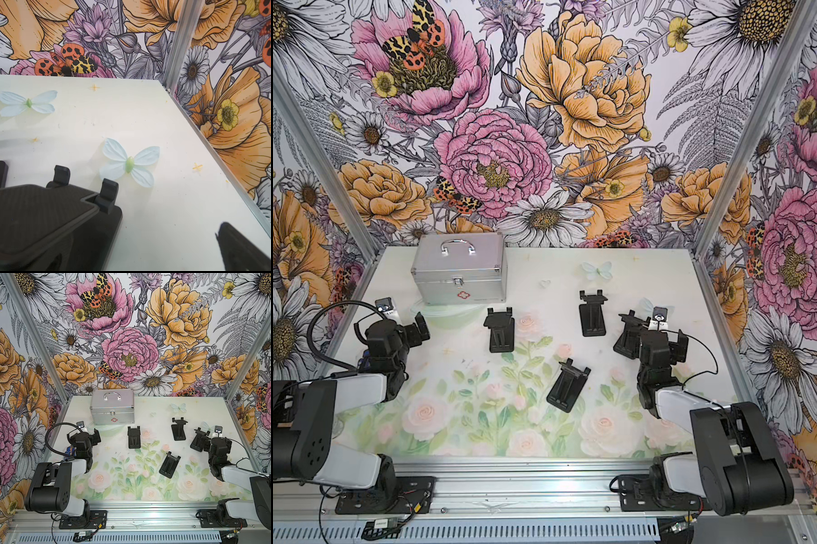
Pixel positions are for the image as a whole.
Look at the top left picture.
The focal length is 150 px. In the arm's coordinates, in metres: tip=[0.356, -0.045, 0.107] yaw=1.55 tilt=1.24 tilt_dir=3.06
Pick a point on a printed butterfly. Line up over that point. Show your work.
Printed butterfly: pixel (129, 163)
Spot straight below the gripper: (129, 259)
Offset right in the picture ≈ -0.009 m
Offset up in the picture ≈ 0.125 m
Picture right, in the arm's axes = (cos(yaw), sin(yaw)) = (cos(1.55), sin(1.55)) = (0.021, 1.000)
Picture up, in the arm's axes = (-sin(yaw), cos(yaw)) = (-1.000, 0.021)
Move = offset right · picture right + offset up · picture up = -0.009 · (0.021, 1.000) + 0.125 · (-1.000, 0.021) = (-0.125, -0.006) m
Goal = tip + move = (0.356, -0.045) + (-0.125, -0.006) = (0.231, -0.051) m
Distance to move = √((-0.125)² + (-0.006)²) = 0.125 m
Lined up before the move (within 0.02 m)? 0.125 ≥ 0.02, so no
